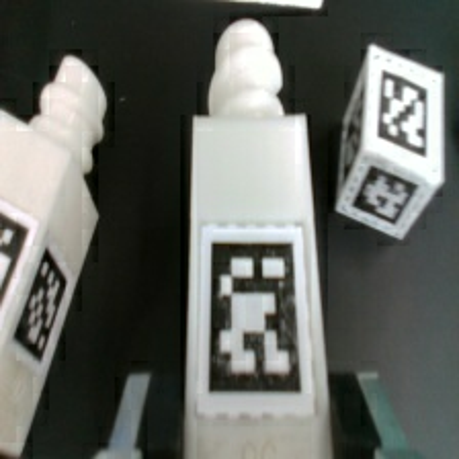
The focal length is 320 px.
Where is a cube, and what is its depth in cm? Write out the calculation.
Location: (390, 140)
Opposite edges: (342, 126), (443, 161)
Size in pixels = √((443 − 342)² + (161 − 126)²) = 107 px
Real size ≈ 4.4 cm
Distance = focal length × real size ÷ size in pixels = 320 × 4.4 ÷ 107 = 13.2 cm
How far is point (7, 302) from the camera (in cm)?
10.4
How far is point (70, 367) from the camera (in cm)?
12.9
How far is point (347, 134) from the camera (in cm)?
15.4
